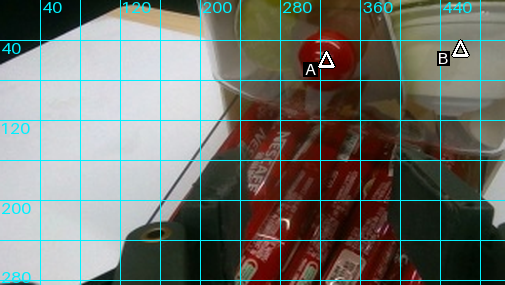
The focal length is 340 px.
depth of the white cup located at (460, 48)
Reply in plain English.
I'd estimate 10.7 cm.
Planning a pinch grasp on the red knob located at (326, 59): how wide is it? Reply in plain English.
Probably around 1.7 cm.
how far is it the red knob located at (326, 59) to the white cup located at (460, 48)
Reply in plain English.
~4.4 cm
